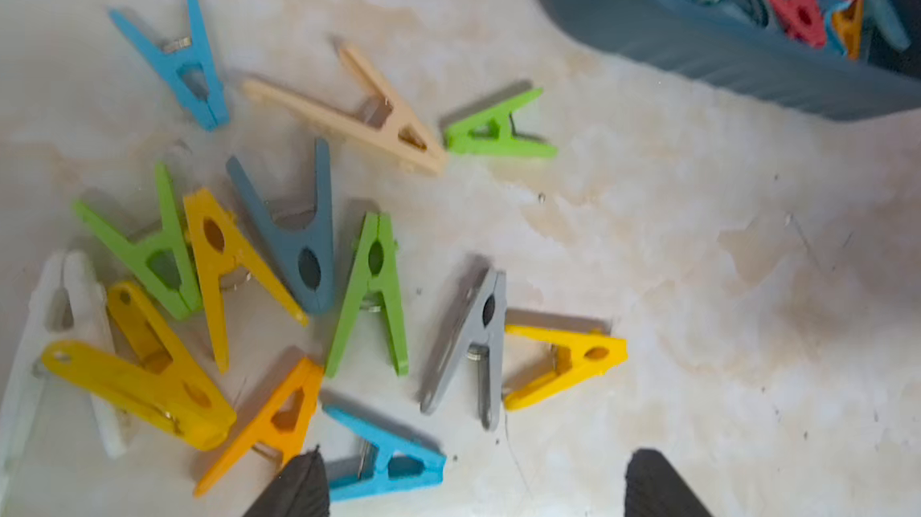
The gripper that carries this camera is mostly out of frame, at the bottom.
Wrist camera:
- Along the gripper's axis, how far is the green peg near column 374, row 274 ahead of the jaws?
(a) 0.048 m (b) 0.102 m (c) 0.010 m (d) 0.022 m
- b
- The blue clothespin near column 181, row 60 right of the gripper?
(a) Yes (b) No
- b
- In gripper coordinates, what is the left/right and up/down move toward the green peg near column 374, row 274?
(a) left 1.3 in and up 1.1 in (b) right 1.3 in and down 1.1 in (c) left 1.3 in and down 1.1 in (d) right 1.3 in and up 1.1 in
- c
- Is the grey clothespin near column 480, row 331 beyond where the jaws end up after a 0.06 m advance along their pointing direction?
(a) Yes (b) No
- a
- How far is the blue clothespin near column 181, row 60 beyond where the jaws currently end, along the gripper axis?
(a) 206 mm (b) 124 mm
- b
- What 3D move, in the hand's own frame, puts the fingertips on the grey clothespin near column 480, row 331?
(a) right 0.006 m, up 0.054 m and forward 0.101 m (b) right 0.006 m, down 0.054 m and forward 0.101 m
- b
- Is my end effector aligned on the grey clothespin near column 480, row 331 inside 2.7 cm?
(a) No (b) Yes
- a
